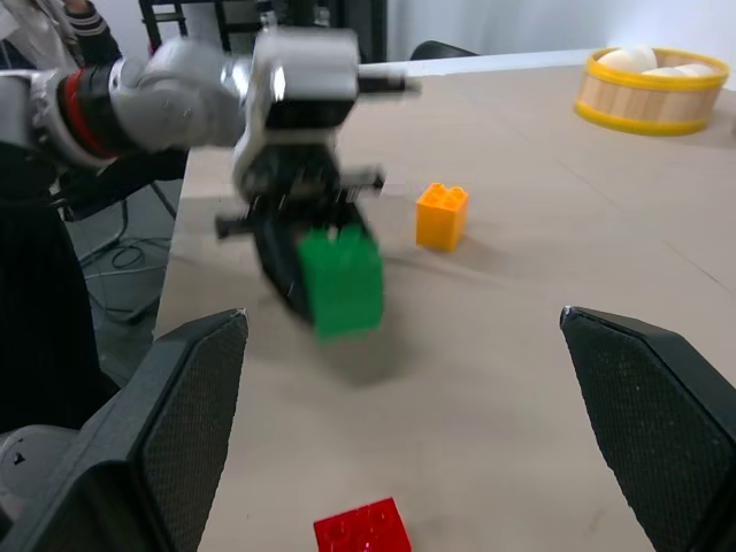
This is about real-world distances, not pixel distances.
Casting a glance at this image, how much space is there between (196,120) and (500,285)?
22.7cm

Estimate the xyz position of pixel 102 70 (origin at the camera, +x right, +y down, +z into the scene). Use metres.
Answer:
(-0.167, -0.130, 0.288)

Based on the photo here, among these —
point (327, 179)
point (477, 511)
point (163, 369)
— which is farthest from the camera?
point (327, 179)

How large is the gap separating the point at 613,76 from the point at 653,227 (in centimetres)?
27.5

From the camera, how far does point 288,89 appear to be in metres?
0.20

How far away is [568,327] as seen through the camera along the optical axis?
0.334 ft

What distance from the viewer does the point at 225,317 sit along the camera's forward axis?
3.47 inches

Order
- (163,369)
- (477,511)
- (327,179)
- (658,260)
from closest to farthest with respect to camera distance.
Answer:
(163,369) → (477,511) → (327,179) → (658,260)

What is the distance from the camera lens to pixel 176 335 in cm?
7.7

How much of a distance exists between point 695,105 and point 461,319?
468 mm

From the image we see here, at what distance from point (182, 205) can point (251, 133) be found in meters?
0.21

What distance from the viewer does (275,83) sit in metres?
0.20

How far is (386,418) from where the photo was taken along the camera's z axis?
22.8 cm

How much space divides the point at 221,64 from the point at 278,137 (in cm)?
9.0

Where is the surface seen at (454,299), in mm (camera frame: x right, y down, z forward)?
(59, 17, 301)

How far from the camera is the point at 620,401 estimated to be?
3.17 inches

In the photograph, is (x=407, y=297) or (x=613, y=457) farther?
(x=407, y=297)

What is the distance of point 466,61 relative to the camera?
0.84 m

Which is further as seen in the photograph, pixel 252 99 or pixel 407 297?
pixel 407 297

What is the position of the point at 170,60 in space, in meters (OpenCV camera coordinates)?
(-0.117, -0.129, 0.273)

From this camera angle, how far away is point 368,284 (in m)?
0.22

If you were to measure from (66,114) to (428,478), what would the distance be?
1.015 ft

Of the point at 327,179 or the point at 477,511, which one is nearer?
the point at 477,511
